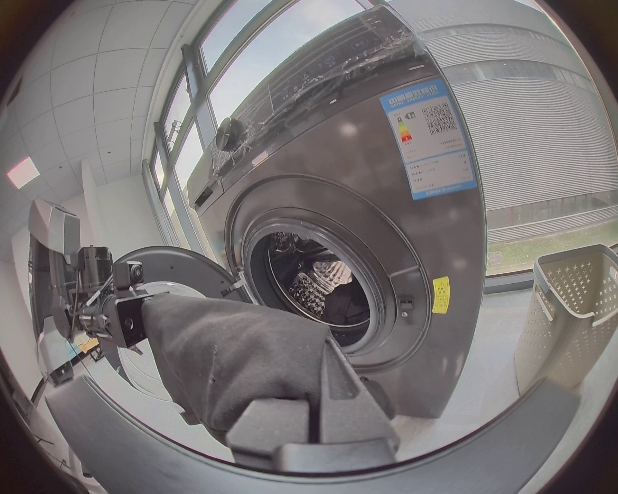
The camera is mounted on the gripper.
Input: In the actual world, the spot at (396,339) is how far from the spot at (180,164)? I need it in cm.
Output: 281.3 cm.
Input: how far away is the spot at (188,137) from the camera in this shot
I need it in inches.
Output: 59.5 in.
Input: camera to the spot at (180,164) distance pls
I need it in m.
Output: 1.819 m.
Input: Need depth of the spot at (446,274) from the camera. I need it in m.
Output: 0.156 m.
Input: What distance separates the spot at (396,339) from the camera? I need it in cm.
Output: 23.5 cm.
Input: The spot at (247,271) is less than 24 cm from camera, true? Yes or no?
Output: No.
